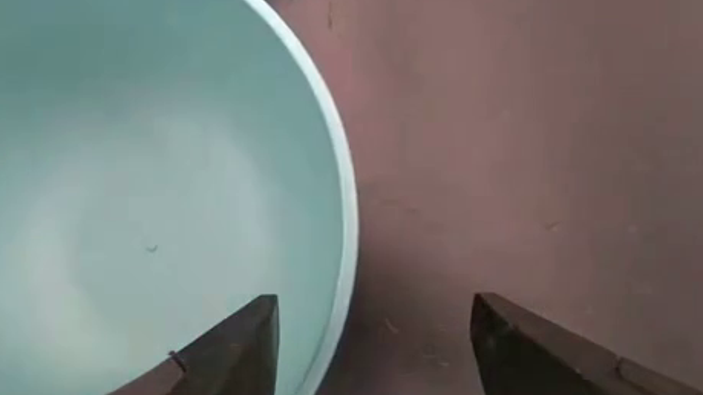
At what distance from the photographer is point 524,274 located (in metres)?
0.178

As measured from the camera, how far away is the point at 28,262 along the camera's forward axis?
0.522ft

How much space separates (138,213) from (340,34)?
10.1 cm

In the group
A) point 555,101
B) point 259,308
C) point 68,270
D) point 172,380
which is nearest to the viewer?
point 172,380

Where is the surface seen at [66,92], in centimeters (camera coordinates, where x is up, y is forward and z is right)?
(3.4, 15.8, -9.3)

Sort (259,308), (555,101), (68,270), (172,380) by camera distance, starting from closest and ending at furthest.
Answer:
(172,380)
(259,308)
(68,270)
(555,101)

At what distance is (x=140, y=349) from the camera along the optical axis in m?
0.162

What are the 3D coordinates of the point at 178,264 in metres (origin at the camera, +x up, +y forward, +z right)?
(-0.023, 0.168, -0.060)

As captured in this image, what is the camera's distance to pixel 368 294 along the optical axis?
0.177m

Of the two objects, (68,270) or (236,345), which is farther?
(68,270)

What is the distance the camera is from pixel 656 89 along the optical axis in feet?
0.624

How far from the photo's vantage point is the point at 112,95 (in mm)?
161

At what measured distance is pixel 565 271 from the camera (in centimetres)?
17.8

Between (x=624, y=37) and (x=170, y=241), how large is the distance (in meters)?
0.183

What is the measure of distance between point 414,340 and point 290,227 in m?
0.063

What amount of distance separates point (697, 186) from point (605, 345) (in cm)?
6.7

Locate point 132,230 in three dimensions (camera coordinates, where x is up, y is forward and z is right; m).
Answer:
(-0.012, 0.169, -0.077)

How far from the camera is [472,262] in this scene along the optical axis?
0.179 metres

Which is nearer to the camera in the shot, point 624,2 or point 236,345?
point 236,345

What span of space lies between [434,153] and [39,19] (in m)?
0.133

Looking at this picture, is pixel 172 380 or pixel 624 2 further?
pixel 624 2

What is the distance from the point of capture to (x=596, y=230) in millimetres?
181

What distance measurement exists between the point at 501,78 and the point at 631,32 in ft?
0.171
